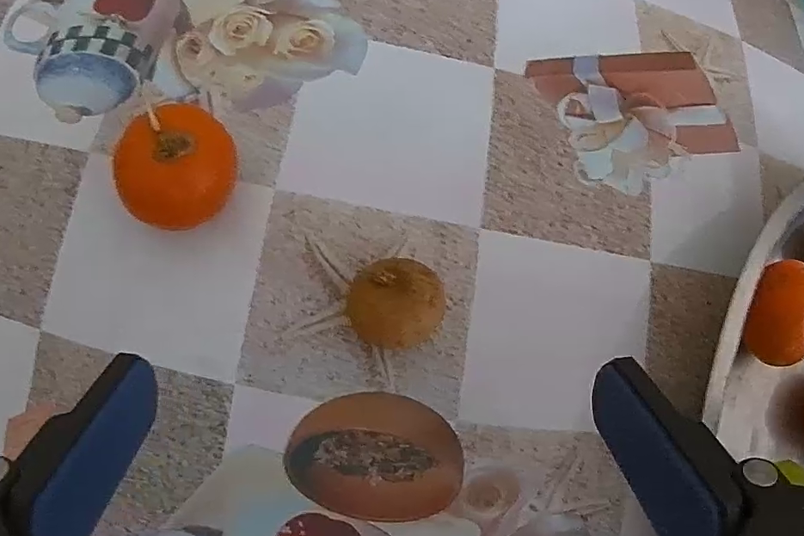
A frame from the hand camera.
Query: If the image is turned a quarter turn clockwise, does the small brown fruit located at (396, 302) end up lower or higher than the orange located at (172, 174)?
Result: Lower
Query: If the goal is to get the orange located at (172, 174) farther from the photo's vertical midline, should I tap its right or left side?
Result: Right
Query: Scrolling through this picture from its lower end, which of the orange located at (172, 174) or the small brown fruit located at (396, 302) do you come across first?
Result: The small brown fruit
Query: Would the small brown fruit located at (396, 302) have a bigger row number than the orange located at (172, 174) in an image array where row 0 is the top?
Result: Yes
